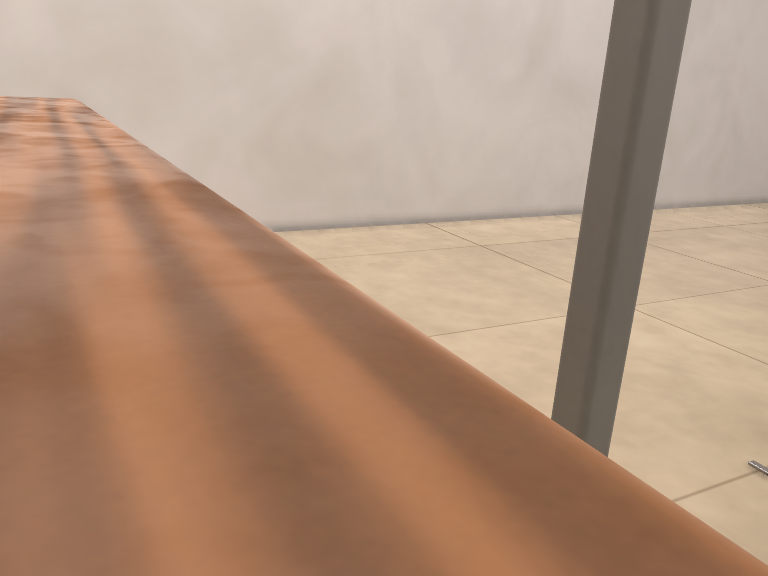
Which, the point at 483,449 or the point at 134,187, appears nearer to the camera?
the point at 483,449

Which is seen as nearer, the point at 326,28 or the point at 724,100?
the point at 326,28

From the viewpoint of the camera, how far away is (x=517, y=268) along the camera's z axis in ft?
6.253

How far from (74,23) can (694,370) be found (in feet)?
5.463

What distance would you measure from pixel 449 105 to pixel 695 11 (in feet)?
3.983

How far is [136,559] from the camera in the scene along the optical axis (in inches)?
2.10

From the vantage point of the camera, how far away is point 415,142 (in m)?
2.292

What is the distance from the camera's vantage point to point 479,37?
2289mm

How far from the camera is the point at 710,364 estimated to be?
1.321 meters

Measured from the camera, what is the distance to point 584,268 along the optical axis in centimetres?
64.1

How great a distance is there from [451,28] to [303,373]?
2322mm

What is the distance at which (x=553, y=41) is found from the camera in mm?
2438

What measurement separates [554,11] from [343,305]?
8.417 ft

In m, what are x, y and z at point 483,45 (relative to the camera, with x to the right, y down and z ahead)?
(0.339, -0.827, 2.305)

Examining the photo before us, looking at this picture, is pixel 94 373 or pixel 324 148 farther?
pixel 324 148

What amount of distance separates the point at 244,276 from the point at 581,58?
2.655m

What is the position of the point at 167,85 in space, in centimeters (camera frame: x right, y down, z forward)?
(-59.8, -55.9, 186.7)

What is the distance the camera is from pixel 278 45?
1.978m

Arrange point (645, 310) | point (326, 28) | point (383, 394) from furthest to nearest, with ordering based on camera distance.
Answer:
point (326, 28)
point (645, 310)
point (383, 394)

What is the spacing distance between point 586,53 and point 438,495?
8.940ft

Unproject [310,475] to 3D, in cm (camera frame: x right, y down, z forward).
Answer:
(-0.7, 1.8, 6.6)

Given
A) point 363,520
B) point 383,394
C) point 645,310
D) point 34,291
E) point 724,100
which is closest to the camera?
point 363,520

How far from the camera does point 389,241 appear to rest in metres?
2.118
